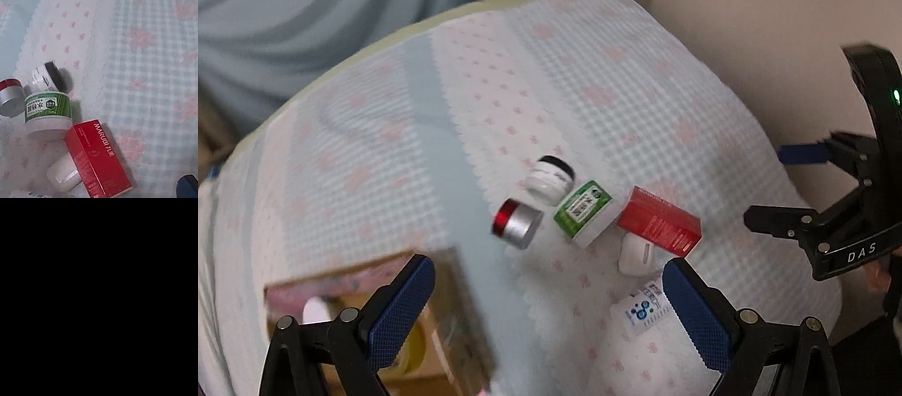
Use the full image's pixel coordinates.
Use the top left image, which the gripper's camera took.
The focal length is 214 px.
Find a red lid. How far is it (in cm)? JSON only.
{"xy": [8, 84], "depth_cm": 34.8}
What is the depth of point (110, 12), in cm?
40.9
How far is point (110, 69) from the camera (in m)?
0.364
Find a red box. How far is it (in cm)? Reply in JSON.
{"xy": [97, 161], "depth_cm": 27.4}
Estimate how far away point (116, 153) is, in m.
0.315
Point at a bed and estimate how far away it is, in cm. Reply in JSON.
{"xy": [189, 60], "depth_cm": 34.0}
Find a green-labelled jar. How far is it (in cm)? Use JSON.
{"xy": [47, 110], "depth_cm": 29.6}
